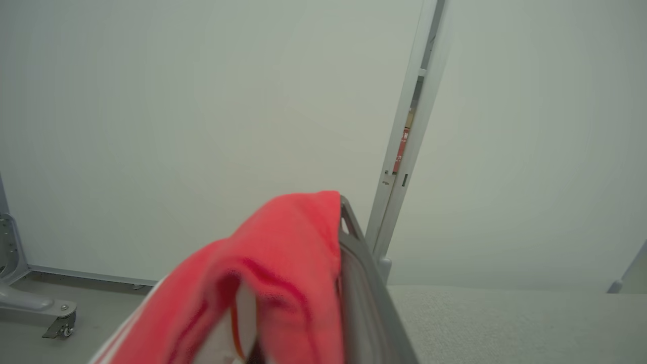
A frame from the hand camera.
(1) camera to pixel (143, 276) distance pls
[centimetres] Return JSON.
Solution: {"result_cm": 64.0}
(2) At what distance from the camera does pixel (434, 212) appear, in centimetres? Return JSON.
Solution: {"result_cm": 65.2}
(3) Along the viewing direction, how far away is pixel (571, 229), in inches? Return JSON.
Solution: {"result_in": 27.0}
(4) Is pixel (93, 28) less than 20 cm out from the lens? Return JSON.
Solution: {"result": false}
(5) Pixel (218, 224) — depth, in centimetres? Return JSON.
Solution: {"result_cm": 61.2}
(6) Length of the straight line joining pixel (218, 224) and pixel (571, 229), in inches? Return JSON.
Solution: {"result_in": 38.7}
